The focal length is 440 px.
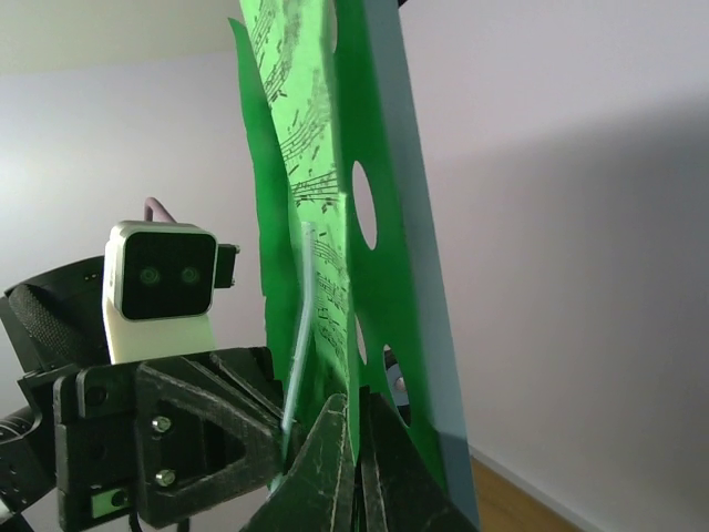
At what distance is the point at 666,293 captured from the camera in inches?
20.29

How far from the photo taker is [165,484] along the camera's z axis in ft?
0.558

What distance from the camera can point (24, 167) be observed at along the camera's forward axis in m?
0.686

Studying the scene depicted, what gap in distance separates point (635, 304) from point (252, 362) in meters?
0.542

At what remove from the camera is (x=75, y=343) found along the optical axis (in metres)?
0.245

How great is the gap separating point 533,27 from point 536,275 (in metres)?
0.357

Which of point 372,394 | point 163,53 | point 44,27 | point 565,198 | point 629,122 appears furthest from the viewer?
point 163,53

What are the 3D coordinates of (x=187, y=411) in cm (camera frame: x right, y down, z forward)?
(-7.0, 6.0, 17.9)

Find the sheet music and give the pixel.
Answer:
[294, 166]

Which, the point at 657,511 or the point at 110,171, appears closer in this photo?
the point at 657,511

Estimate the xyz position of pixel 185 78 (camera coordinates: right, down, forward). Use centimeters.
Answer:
(-30.8, -34.2, 77.7)

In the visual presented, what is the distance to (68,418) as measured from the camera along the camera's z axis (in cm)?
17.6

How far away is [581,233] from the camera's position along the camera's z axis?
0.597 meters

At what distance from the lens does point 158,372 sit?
0.571 ft

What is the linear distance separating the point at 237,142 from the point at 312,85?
0.782 metres

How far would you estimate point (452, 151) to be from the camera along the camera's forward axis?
2.574 feet

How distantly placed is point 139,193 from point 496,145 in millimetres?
609

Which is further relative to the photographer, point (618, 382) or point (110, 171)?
point (110, 171)
